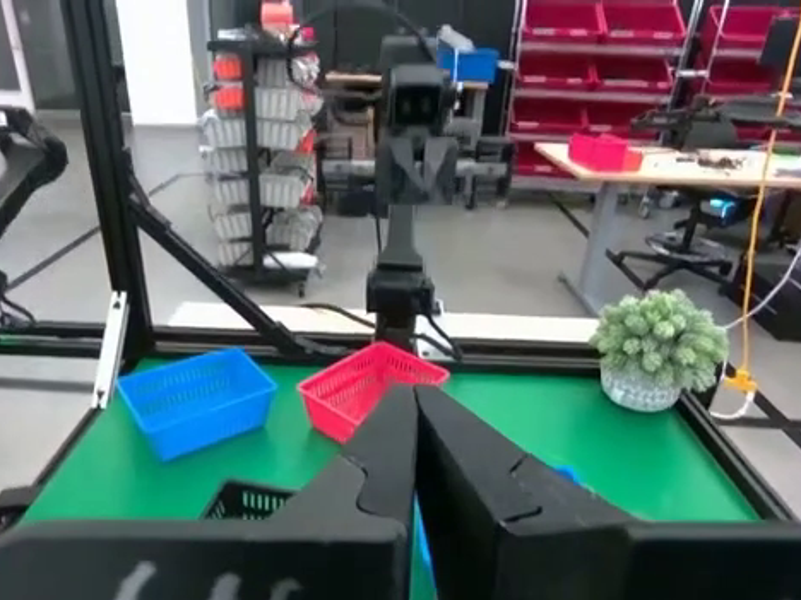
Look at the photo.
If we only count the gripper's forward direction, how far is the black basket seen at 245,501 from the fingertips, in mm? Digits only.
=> 307
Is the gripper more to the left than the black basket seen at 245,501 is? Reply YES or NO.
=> NO.
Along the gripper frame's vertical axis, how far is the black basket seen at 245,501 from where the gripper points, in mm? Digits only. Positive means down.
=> 275
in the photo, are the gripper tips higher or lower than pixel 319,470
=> Higher.
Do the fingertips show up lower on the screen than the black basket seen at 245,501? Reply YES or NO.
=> NO.
